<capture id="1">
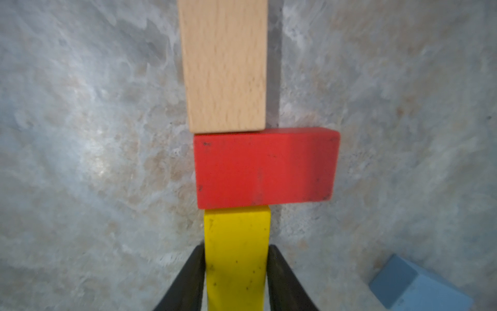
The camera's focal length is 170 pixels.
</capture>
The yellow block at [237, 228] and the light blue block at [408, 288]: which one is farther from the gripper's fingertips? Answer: The light blue block
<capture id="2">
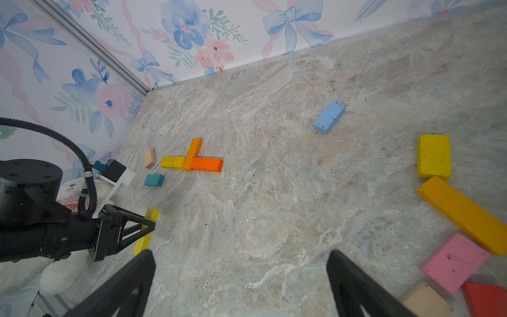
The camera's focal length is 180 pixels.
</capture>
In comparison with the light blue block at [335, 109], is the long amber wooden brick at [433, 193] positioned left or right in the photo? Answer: Right
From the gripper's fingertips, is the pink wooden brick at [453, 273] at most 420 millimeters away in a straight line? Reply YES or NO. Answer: YES
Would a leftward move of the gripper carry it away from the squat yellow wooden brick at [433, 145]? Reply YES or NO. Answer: YES
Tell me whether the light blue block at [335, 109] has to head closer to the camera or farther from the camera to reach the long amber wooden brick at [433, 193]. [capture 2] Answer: Closer
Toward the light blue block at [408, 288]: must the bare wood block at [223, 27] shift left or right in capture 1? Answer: Right
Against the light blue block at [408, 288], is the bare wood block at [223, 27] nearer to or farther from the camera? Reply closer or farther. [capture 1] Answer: Closer
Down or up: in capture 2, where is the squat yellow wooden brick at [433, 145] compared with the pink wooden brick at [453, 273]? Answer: Up
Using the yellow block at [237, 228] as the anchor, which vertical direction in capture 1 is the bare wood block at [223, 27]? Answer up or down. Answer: Up
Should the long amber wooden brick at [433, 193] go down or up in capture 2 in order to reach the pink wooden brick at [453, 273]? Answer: Down
